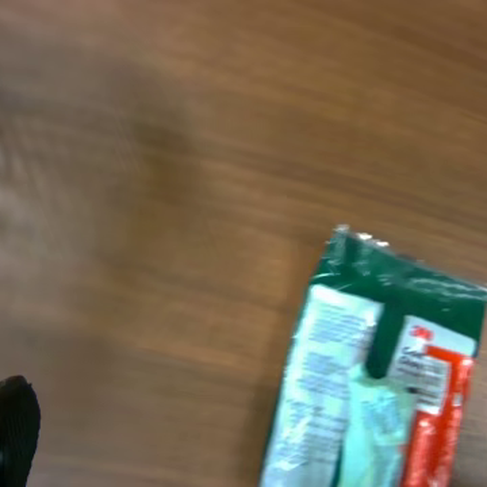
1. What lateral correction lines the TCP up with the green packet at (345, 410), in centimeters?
My estimate is 3.8 centimetres right.
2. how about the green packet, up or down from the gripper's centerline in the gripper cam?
Go down to aim at the green packet.
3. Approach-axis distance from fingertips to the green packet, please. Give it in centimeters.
14.1 centimetres in the pointing direction.
